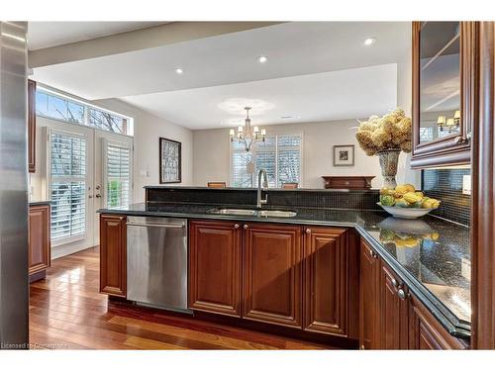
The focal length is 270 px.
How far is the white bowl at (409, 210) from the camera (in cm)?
179.9
